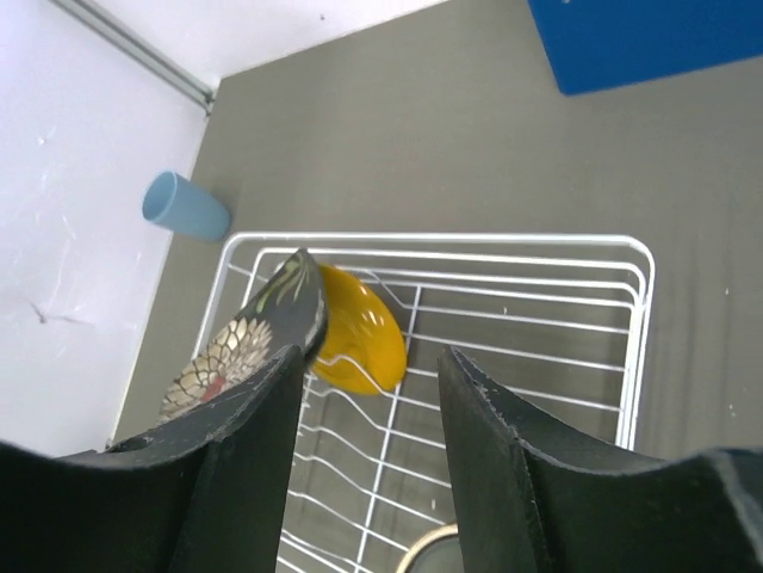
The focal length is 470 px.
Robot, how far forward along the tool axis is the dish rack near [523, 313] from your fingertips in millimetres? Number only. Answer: 174
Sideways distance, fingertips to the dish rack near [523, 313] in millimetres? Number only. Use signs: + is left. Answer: -133
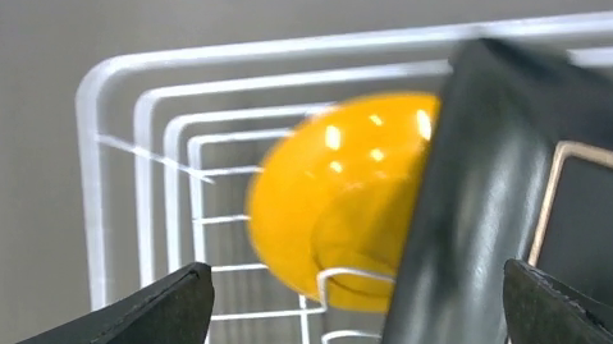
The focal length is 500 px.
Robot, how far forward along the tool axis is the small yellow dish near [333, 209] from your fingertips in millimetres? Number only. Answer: 71
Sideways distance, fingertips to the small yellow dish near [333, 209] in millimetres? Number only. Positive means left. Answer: 11
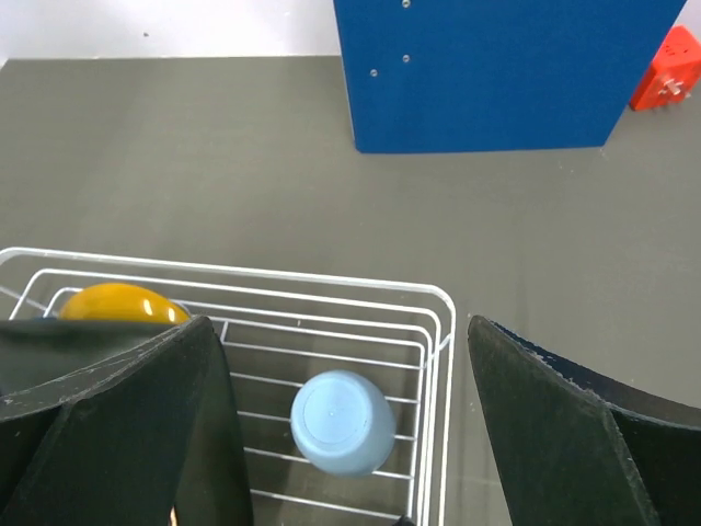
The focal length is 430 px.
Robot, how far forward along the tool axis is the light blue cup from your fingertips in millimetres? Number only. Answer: 17
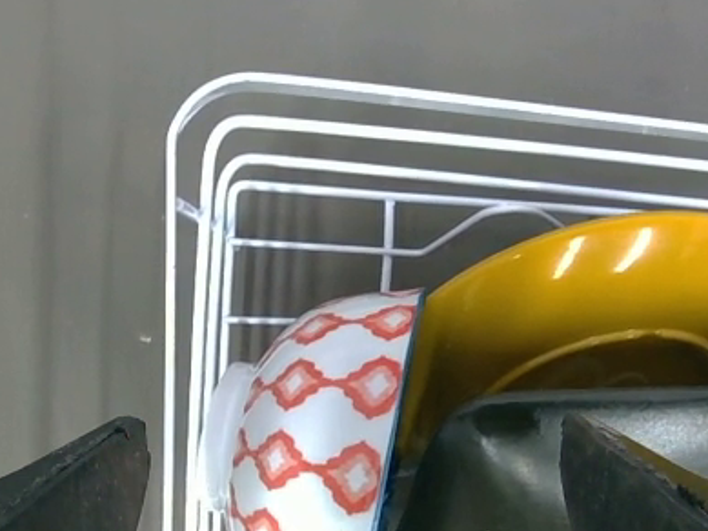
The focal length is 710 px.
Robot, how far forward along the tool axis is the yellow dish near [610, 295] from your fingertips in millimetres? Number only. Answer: 59
